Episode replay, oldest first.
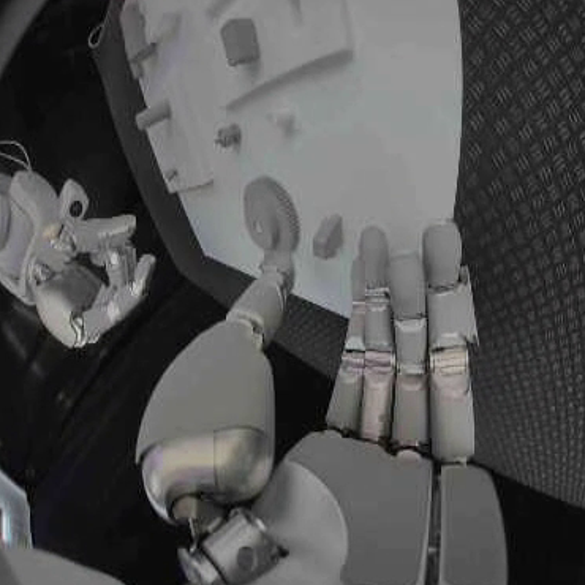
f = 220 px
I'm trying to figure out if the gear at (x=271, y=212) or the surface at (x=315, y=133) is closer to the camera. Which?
The surface at (x=315, y=133).

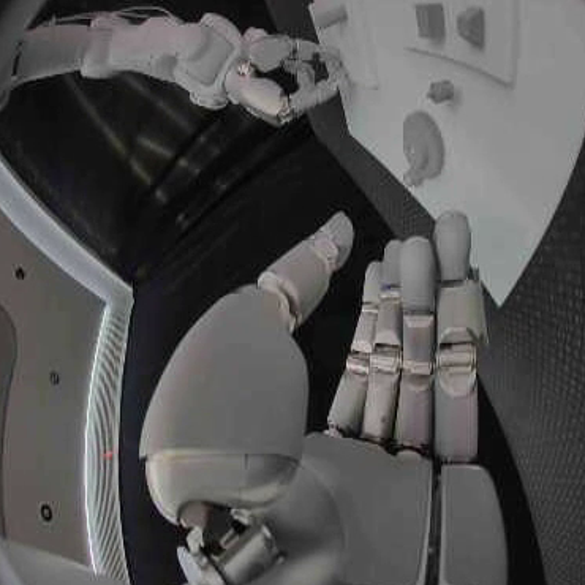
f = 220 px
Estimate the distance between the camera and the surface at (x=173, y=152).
1163 millimetres.

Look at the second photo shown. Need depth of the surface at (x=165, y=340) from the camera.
1159 millimetres.

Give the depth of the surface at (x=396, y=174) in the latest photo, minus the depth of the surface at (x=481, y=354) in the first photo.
169 millimetres.

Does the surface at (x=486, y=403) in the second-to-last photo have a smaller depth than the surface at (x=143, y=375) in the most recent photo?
Yes.

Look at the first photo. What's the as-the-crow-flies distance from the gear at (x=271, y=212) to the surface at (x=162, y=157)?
218 millimetres.

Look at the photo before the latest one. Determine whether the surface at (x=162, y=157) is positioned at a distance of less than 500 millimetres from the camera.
Yes.

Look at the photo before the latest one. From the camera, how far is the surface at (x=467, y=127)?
64 millimetres.

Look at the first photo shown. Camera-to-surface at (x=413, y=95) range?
71 millimetres.

